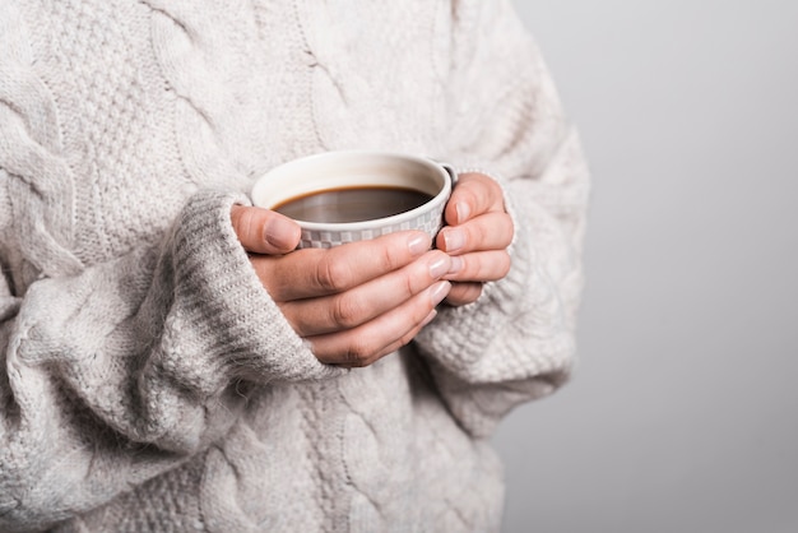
[request] What's the depth of the ceramic cup seen at (356, 179) in this frame in centimetres? Roughly is fine.
[reply] 67 centimetres
